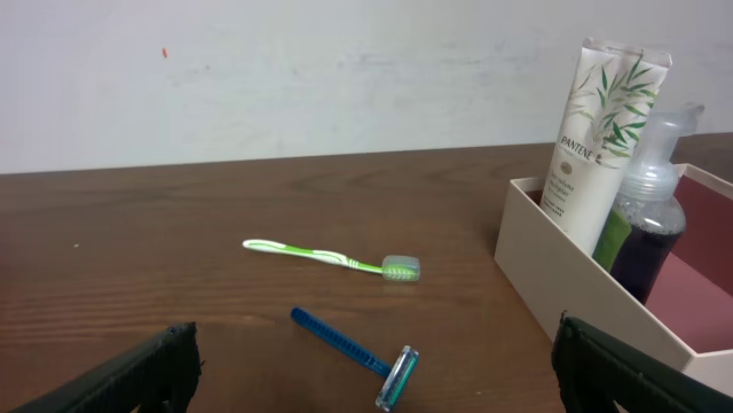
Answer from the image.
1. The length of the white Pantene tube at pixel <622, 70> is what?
About 12.6 cm
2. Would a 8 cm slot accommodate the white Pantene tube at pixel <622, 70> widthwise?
Yep
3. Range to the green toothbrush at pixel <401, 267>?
About 35.5 cm
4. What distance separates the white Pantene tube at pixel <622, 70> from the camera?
About 23.4 cm
